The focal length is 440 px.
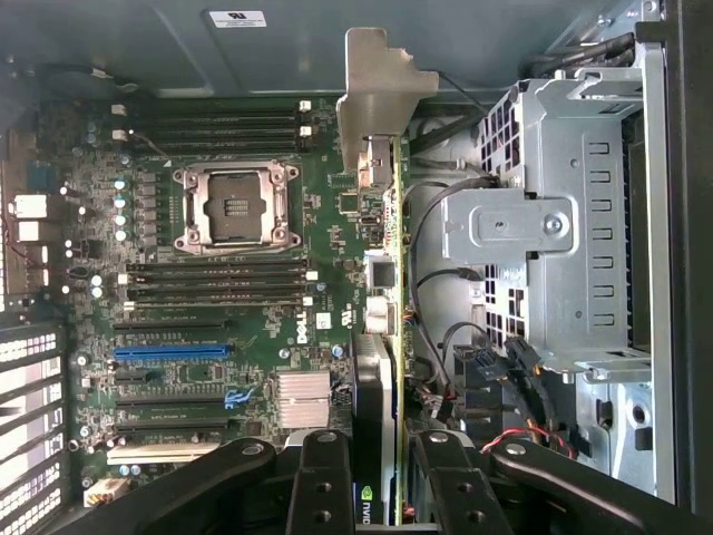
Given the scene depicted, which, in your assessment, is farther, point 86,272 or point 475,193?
point 86,272

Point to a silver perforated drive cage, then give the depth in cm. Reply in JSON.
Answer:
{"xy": [558, 224], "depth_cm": 28.7}

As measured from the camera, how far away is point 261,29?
264 mm

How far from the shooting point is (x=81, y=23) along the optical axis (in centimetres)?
25.3

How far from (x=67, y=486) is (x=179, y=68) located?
0.340 meters

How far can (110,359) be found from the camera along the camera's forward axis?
1.169 feet

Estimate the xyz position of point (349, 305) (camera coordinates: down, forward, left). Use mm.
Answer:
(27, 362, 5)

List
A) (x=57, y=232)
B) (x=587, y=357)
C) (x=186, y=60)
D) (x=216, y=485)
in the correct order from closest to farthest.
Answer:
1. (x=216, y=485)
2. (x=587, y=357)
3. (x=186, y=60)
4. (x=57, y=232)

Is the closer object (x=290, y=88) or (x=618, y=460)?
(x=618, y=460)

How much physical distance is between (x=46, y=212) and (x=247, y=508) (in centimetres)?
32.9

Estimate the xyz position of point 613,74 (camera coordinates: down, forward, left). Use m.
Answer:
(-0.106, 0.232, -0.138)

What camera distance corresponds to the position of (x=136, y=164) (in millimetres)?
356

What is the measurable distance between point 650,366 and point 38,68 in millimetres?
432

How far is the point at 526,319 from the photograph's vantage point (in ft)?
0.957

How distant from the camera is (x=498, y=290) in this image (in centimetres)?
34.3

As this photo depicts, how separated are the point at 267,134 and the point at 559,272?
0.245 meters

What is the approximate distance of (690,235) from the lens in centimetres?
21.9

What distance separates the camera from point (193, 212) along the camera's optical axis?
356mm

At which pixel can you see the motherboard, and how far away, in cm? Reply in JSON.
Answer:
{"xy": [333, 200], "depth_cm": 36.2}

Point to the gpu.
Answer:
(377,380)
